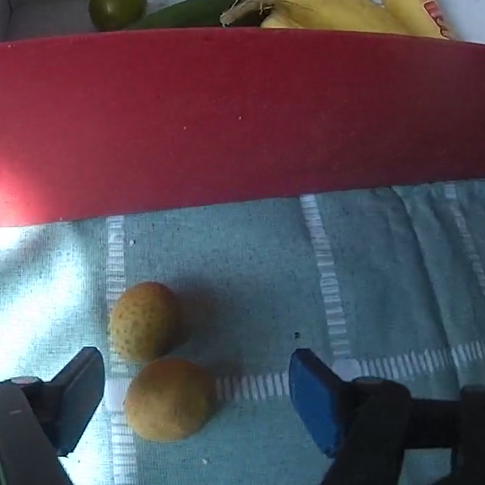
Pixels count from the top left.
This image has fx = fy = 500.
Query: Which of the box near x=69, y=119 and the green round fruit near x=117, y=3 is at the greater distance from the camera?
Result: the green round fruit
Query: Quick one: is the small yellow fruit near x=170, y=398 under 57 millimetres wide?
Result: yes
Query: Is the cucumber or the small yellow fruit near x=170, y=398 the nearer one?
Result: the small yellow fruit
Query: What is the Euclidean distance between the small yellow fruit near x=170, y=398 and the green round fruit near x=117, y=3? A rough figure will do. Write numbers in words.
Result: two hundred nineteen millimetres
